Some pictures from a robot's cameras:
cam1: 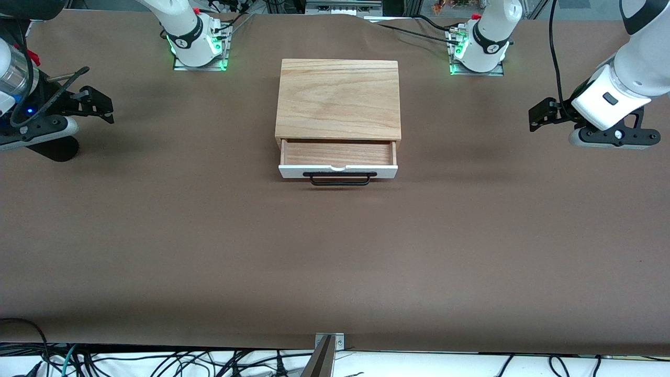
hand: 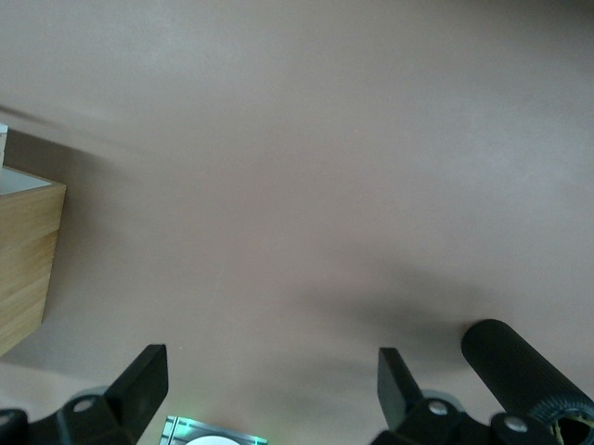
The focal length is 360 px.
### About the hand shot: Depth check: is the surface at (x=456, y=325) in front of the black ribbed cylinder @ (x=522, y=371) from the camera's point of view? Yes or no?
no

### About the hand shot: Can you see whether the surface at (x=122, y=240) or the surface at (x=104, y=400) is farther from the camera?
The surface at (x=122, y=240), it's more distant.

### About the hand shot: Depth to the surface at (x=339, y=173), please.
Roughly 54.7 cm from the viewpoint.

